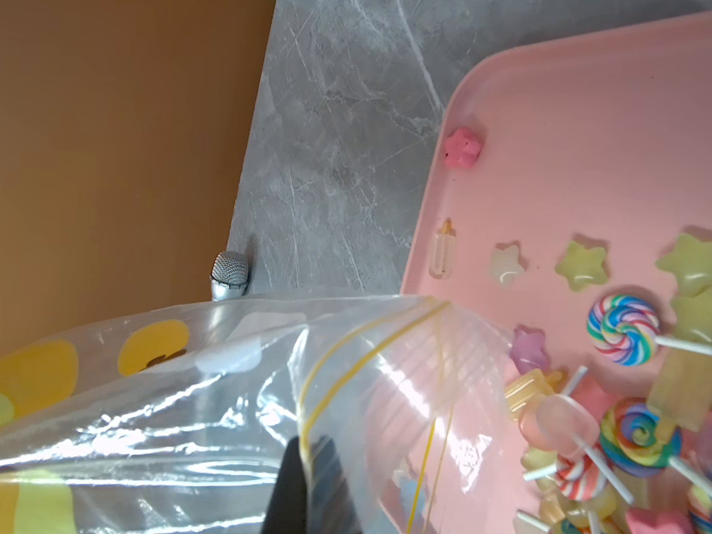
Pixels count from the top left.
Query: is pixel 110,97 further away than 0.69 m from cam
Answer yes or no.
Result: no
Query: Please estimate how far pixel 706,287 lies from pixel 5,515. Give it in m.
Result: They're about 0.262 m apart.
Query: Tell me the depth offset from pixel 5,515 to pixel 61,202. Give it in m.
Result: Just about 0.369 m.
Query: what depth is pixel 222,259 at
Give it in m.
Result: 0.489 m, roughly.
